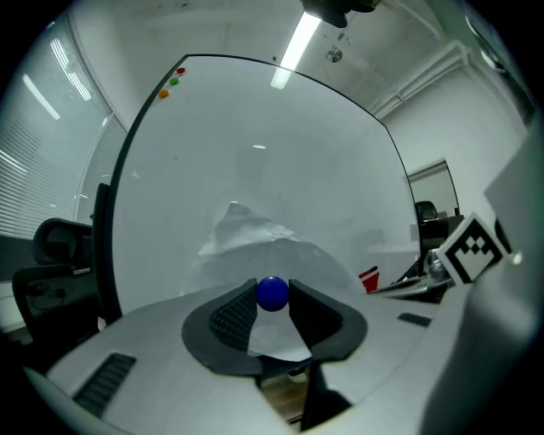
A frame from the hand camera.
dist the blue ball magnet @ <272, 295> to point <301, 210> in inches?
Roughly 6 in.
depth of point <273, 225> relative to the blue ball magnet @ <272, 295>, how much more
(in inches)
Around 4 in, I think.
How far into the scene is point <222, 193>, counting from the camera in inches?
7 in or so.
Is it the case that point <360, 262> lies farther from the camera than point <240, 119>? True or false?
True
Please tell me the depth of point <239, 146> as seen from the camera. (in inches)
Somewhere near 8 in.
